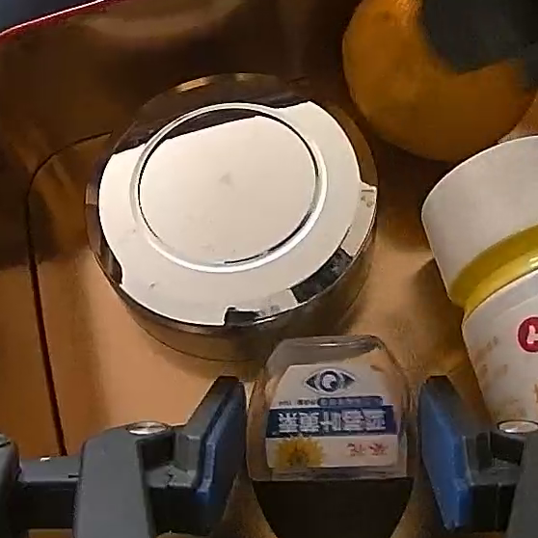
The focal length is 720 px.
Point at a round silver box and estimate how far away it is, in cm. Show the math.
Position in the image: (234, 202)
Endpoints: (166, 341), (302, 95)
Span in the image = sqrt((302 - 166)^2 + (341 - 95)^2) = 281 px
True span ≈ 7.4 cm
Distance = focal length * true span / span in the image = 720 * 7.4 / 281 = 19.0 cm
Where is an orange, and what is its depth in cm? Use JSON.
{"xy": [422, 107], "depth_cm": 17.1}
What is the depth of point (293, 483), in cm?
13.8
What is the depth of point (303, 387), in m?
0.14
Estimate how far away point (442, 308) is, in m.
0.19
